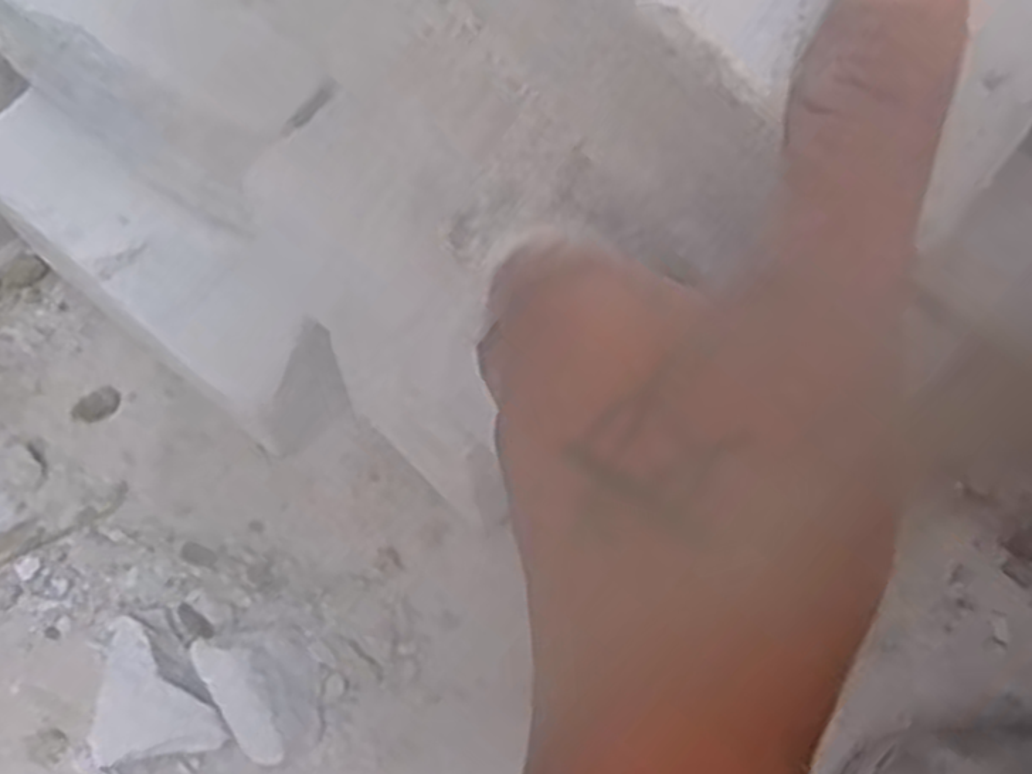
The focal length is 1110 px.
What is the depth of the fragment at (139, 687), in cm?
53.6
